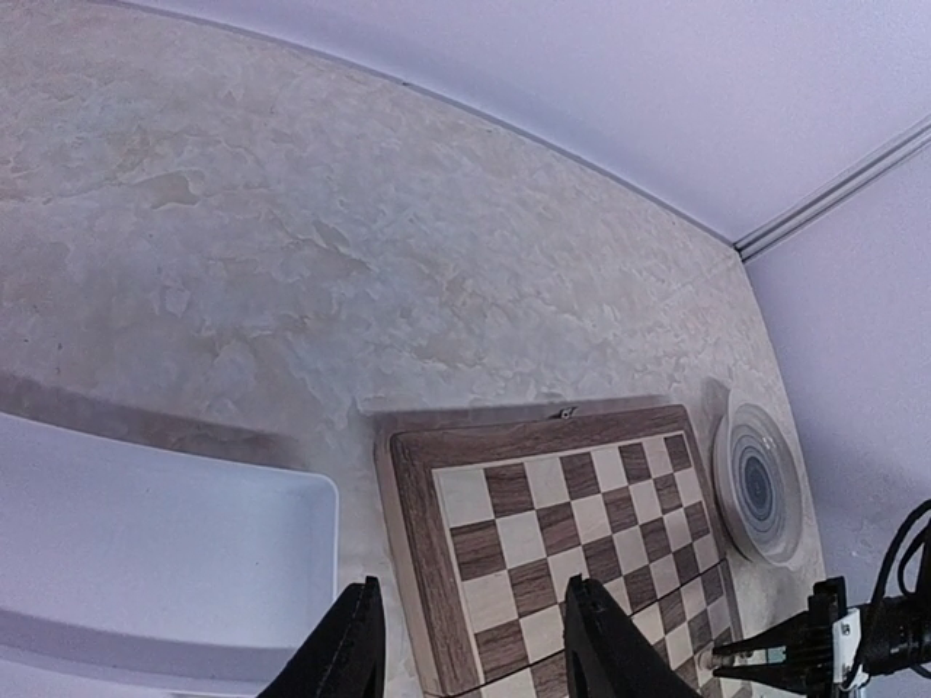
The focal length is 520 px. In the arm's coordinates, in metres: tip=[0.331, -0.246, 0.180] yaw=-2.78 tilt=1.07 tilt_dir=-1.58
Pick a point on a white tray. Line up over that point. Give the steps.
White tray: pixel (163, 570)
Spot straight below the gripper: (280, 600)
Gap right in the image ≈ -0.059 m
Gap up in the image ≈ 0.006 m
Image right, in the arm's axes = (cos(yaw), sin(yaw)) = (cos(-2.78), sin(-2.78)) = (-0.935, -0.354)
Image up, in the arm's axes = (-sin(yaw), cos(yaw)) = (0.354, -0.935)
Move = gap right · image right + gap up · image up = -0.059 · (-0.935, -0.354) + 0.006 · (0.354, -0.935) = (0.057, 0.015) m
New position = tip + move = (0.331, -0.246) + (0.057, 0.015) = (0.388, -0.231) m
Length of the move = √(0.057² + 0.015²) = 0.059 m
Lined up already (within 0.02 m)? 0.059 ≥ 0.02, so no
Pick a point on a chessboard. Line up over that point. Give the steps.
Chessboard: pixel (509, 509)
Spot straight below the gripper: (280, 600)
Gap right in the image ≈ 0.122 m
Gap up in the image ≈ 0.057 m
Image right, in the arm's axes = (cos(yaw), sin(yaw)) = (cos(-2.78), sin(-2.78)) = (-0.935, -0.354)
Image up, in the arm's axes = (-sin(yaw), cos(yaw)) = (0.354, -0.935)
Move = gap right · image right + gap up · image up = 0.122 · (-0.935, -0.354) + 0.057 · (0.354, -0.935) = (-0.094, -0.096) m
New position = tip + move = (0.331, -0.246) + (-0.094, -0.096) = (0.237, -0.342) m
Length of the move = √((-0.094)² + (-0.096)²) = 0.134 m
Lined up already (within 0.02 m)? 0.134 ≥ 0.02, so no
